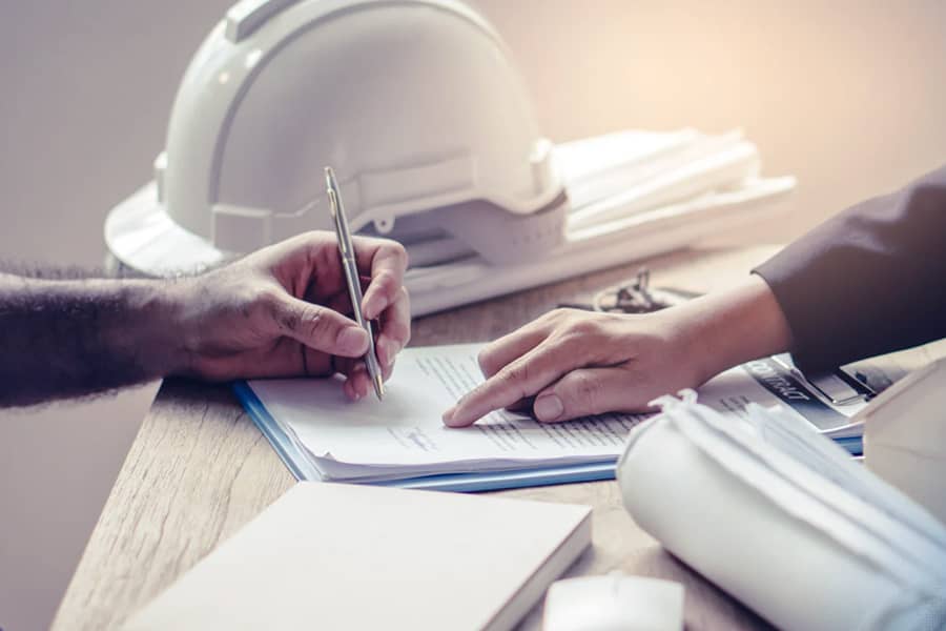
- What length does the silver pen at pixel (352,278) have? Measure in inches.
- That's around 5.2in.
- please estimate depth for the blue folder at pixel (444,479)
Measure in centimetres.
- It's roughly 80.4cm from the lens.
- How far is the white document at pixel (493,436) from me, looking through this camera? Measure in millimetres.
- Estimated at 850mm.
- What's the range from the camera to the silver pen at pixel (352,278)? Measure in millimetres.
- It's about 919mm away.
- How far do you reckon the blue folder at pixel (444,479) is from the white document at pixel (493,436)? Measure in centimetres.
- Straight line: 5.5cm.
